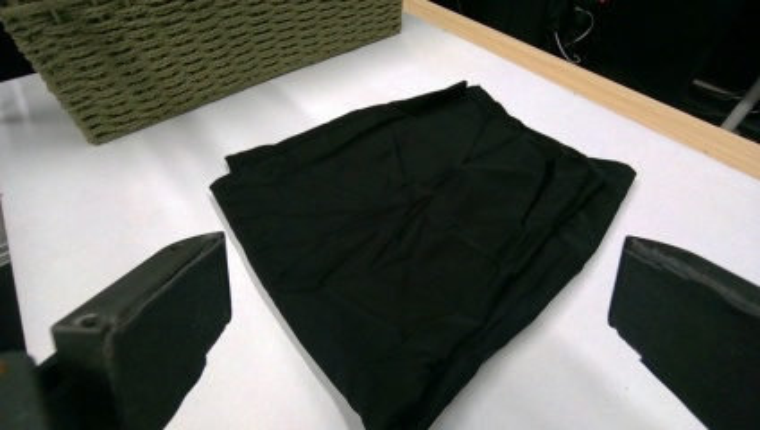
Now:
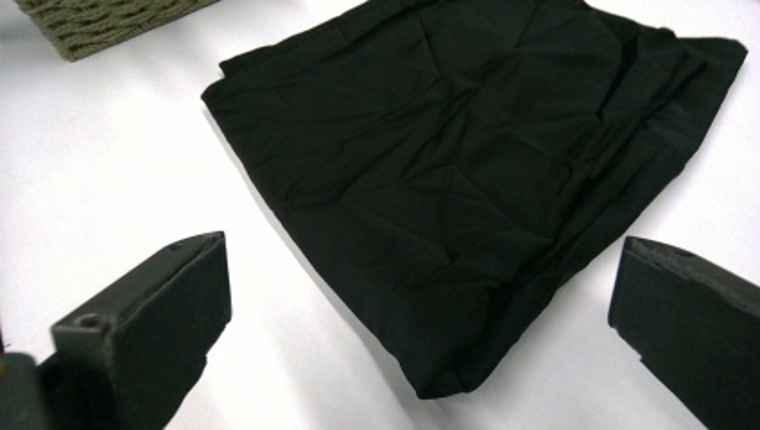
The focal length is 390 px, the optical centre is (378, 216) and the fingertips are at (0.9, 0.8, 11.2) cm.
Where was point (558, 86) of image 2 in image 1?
[494, 197]
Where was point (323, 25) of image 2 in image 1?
[314, 130]
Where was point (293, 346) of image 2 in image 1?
[278, 402]
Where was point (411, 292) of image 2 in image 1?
[372, 365]
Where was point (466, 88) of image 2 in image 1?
[424, 195]
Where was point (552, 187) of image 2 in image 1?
[485, 280]
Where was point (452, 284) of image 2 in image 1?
[402, 359]
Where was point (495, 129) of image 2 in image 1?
[444, 231]
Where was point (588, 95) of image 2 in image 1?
[516, 206]
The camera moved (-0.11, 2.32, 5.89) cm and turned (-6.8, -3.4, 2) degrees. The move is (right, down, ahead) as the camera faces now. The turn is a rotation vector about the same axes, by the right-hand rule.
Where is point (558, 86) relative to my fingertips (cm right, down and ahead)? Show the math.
Same point in image 1: (494, 197)
Lens distortion: small
With the camera's turn undone = (494, 197) rotated by (6.8, 3.4, -2) degrees = (520, 145)
Disparity in y = 145 − 86 = 59 px
Pixels from centre = 145 − 216 = -71 px
Depth = (focal length × move down − pixels from centre × move ahead) / disparity = (390 × 2.32 − (-71) × 5.89) / 59 = (904.8 − (-418.19)) / 59 = 1322.99 / 59 = 22.4 cm
Right of the camera = (x − centre x) × depth / focal length = (558 − 378) × 22.4 / 390 = 10.3 cm
Down from the camera = (y − centre y) × depth / focal length = (86 − 216) × 22.4 / 390 = -7.5 cm
Offset = (right, down, depth) − fingertips = (10.3, -7.5, 22.4) − (0.9, 0.8, 11.2) = (9.4, -8.3, 11.2) cm
Between the fingers? no
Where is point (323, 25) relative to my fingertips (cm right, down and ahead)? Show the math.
Same point in image 1: (314, 130)
Lens distortion: small
With the camera's turn undone = (314, 130) rotated by (6.8, 3.4, -2) degrees = (332, 83)
Disparity in y = 83 − 25 = 58 px
Pixels from centre = 83 − 216 = -133 px
Depth = (focal length × move down − pixels from centre × move ahead) / disparity = (390 × 2.32 − (-133) × 5.89) / 58 = (904.8 − (-783.37)) / 58 = 1688.17 / 58 = 29.1 cm
Right of the camera = (x − centre x) × depth / focal length = (323 − 378) × 29.1 / 390 = -4.1 cm
Down from the camera = (y − centre y) × depth / focal length = (25 − 216) × 29.1 / 390 = -14.3 cm
Offset = (right, down, depth) − fingertips = (-4.1, -14.3, 29.1) − (0.9, 0.8, 11.2) = (-5.0, -15.1, 17.9) cm
Between the fingers? no
